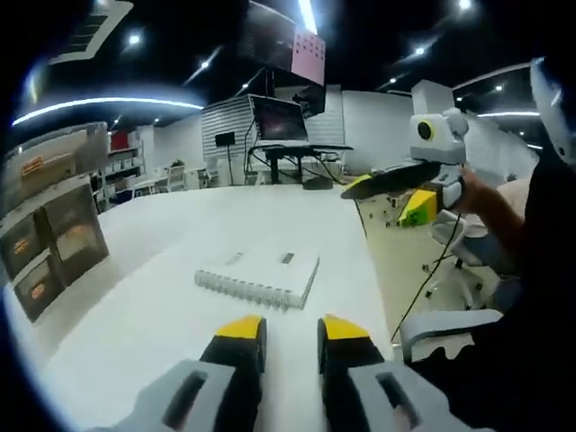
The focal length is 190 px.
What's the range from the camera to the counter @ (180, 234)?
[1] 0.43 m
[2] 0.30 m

[2] 0.30 m

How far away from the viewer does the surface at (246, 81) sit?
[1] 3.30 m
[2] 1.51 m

[1] 3.30 m

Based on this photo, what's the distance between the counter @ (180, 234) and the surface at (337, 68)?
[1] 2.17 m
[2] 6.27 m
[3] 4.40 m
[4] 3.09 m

[3] 4.40 m

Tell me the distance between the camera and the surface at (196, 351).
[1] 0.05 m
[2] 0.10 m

[2] 0.10 m

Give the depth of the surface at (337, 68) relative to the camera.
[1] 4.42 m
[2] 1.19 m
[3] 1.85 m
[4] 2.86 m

[4] 2.86 m

